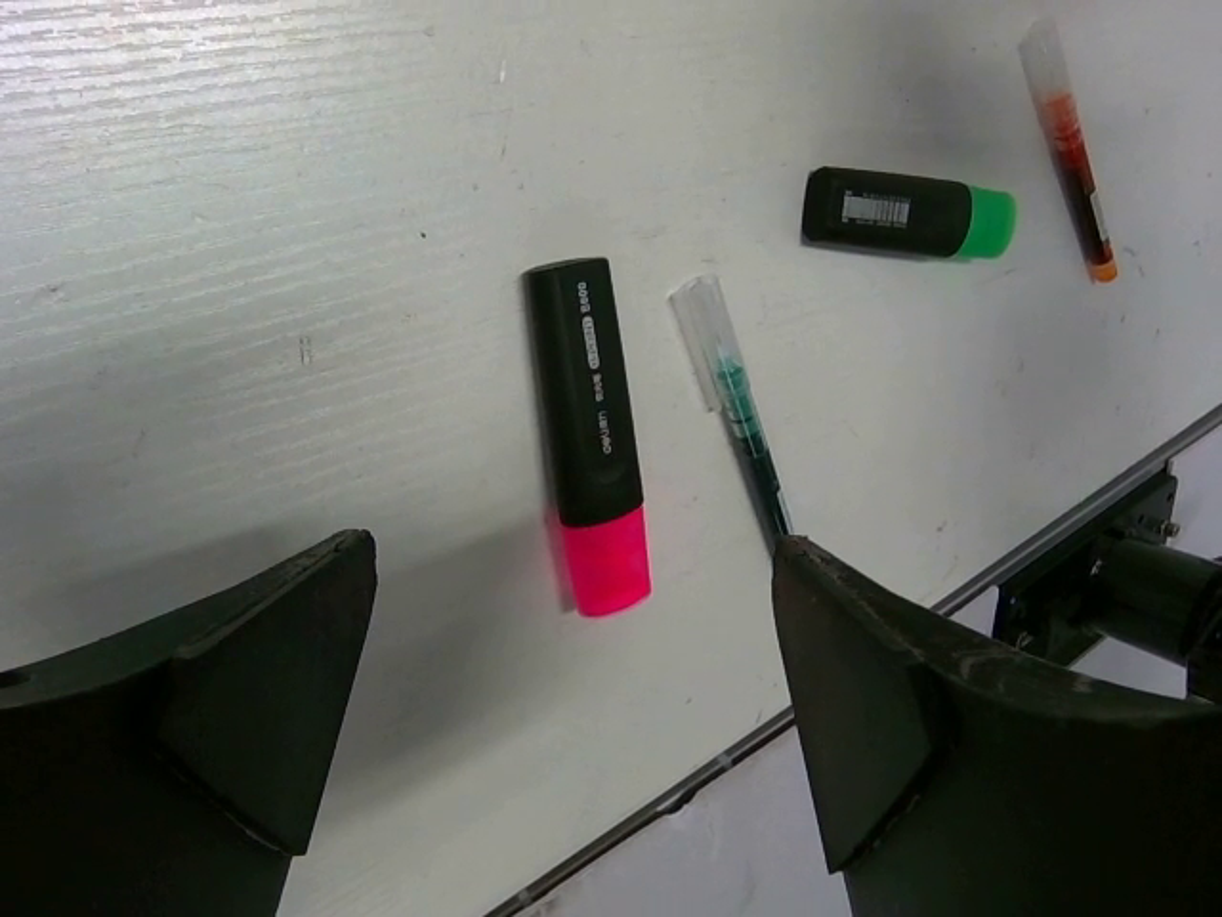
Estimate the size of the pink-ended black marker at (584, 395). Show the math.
Actual size ≈ 10.4 cm
Opposite edges: (565, 261), (615, 611)
Size in the image = √((615 − 565)² + (611 − 261)²) = 354 px
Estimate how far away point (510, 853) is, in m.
0.254
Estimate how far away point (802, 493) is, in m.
0.290
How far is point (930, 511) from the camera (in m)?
0.346
